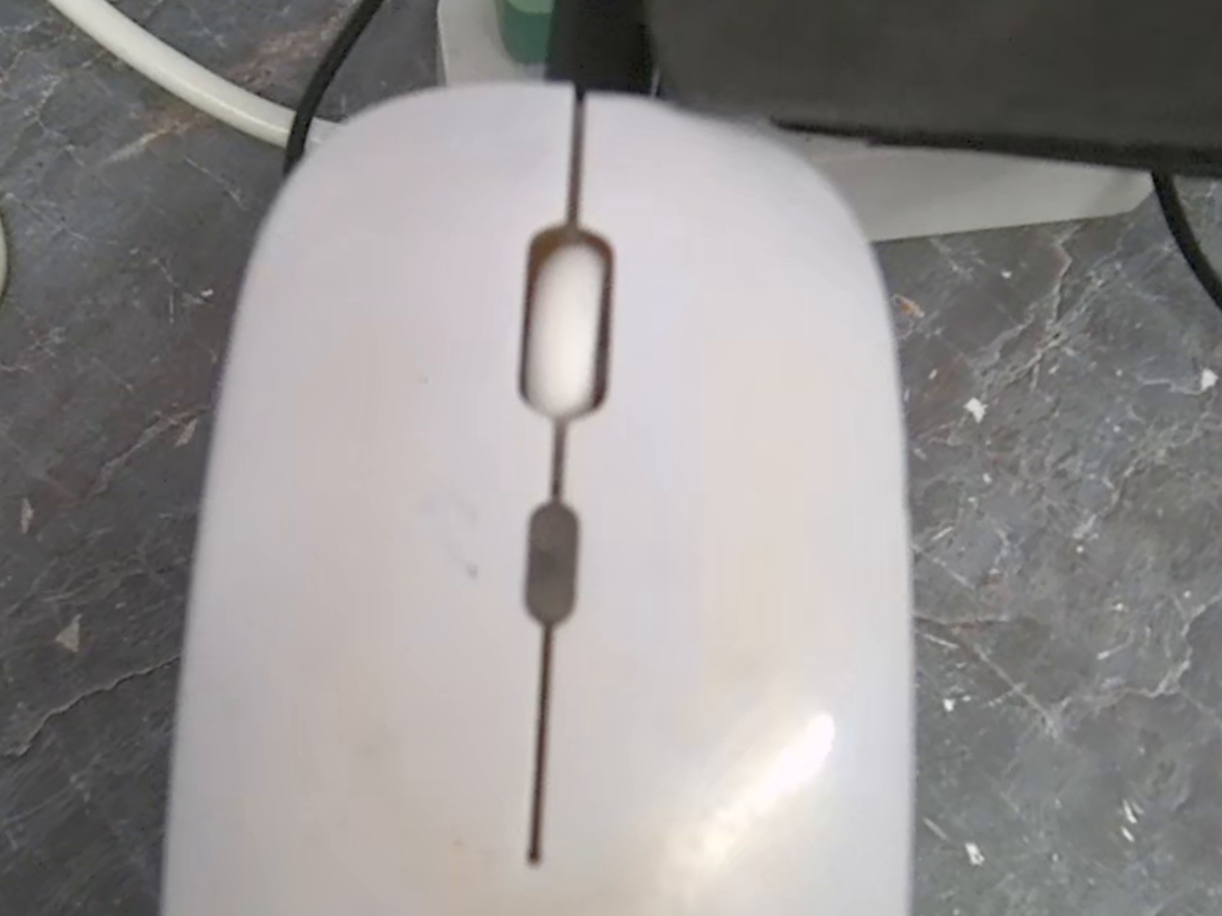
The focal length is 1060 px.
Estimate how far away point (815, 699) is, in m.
0.08
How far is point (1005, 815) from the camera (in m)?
0.20
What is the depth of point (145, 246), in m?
0.22
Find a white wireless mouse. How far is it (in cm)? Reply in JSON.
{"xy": [538, 842], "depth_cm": 7.7}
